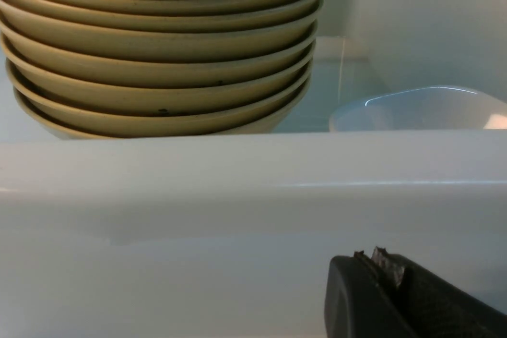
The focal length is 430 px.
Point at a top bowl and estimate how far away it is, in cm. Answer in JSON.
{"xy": [216, 25], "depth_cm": 20.4}
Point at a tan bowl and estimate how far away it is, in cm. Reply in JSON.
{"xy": [141, 46], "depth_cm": 20.6}
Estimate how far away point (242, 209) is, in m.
0.122
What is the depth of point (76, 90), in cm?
22.5
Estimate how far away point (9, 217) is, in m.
0.125
